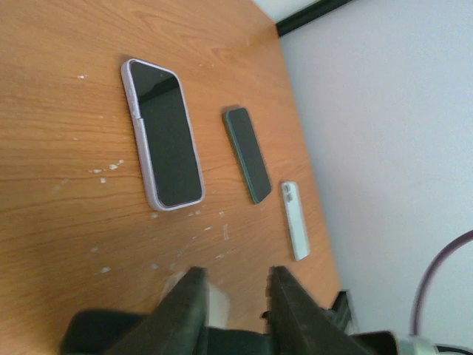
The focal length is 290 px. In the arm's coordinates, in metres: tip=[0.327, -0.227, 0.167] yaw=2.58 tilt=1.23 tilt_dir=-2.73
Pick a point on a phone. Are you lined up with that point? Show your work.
Phone: at (173, 180)
Spot straight below the gripper: (19, 300)
Offset right in the picture ≈ 0.099 m
Offset up in the picture ≈ 0.117 m
Picture right, in the arm's axes = (cos(yaw), sin(yaw)) = (cos(2.58), sin(2.58)) = (-0.846, 0.533)
Picture up, in the arm's axes = (-sin(yaw), cos(yaw)) = (-0.533, -0.846)
Move = offset right * picture right + offset up * picture up = 0.099 * (-0.846, 0.533) + 0.117 * (-0.533, -0.846) = (-0.146, -0.046) m
New position = tip + move = (0.327, -0.227) + (-0.146, -0.046) = (0.181, -0.273) m
Distance to move = sqrt((-0.146)^2 + (-0.046)^2) = 0.153 m
Lined up (within 0.02 m)? 0.153 >= 0.02, so no
